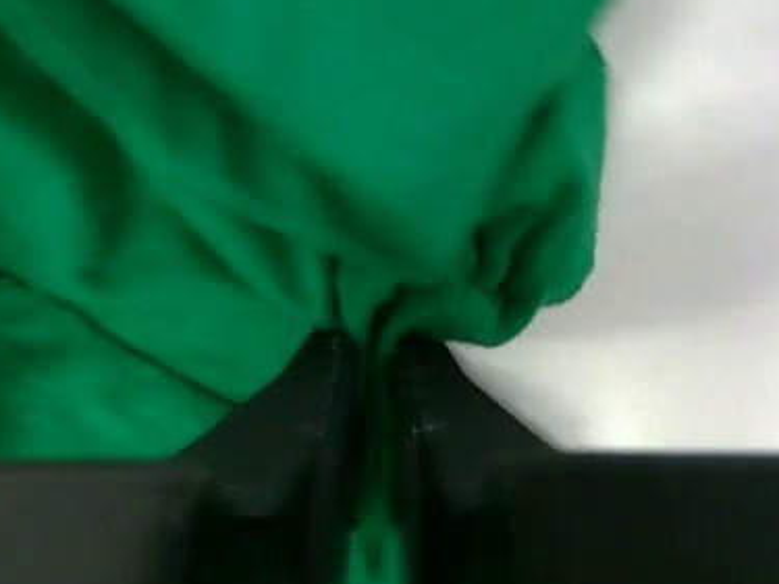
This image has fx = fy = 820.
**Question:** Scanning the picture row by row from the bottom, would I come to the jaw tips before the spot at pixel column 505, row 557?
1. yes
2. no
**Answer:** 2

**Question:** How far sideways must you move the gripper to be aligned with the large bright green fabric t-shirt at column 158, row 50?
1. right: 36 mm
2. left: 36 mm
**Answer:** 2

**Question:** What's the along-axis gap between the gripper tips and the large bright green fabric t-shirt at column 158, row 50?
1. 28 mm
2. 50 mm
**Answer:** 1

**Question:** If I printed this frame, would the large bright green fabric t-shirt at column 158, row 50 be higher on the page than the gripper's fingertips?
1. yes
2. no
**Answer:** 1

